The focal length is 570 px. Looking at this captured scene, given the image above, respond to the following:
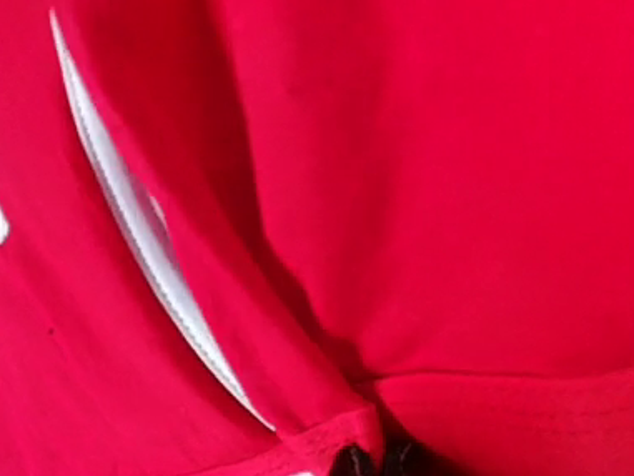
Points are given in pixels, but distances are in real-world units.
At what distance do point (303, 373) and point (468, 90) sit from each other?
50 millimetres

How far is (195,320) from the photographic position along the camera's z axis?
10.0 centimetres

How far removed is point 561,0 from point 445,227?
34 mm

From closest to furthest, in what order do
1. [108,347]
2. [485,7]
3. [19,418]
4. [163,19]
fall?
[485,7]
[163,19]
[108,347]
[19,418]

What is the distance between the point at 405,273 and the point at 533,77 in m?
0.03

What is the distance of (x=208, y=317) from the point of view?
0.10 meters

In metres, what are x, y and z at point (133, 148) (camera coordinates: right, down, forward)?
(-0.031, -0.015, 0.093)

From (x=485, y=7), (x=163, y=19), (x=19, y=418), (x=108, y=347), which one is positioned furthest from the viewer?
(x=19, y=418)

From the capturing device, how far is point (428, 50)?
0.07 metres

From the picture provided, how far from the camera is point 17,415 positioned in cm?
14.6

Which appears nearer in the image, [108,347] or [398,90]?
[398,90]

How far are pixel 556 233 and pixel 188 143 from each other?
0.06m

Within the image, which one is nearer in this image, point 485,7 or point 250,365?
point 485,7

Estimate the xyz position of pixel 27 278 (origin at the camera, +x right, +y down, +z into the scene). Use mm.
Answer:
(-71, 11, 128)

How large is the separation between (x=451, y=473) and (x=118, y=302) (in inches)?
2.79

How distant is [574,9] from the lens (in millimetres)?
62

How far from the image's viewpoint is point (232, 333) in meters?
0.10

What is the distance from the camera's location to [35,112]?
4.48 inches

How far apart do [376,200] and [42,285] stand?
0.09 meters

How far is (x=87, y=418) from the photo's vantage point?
13.1cm

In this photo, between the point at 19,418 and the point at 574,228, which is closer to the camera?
the point at 574,228

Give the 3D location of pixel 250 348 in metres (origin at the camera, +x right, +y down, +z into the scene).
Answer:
(-0.011, 0.018, 0.093)

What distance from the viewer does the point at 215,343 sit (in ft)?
0.32
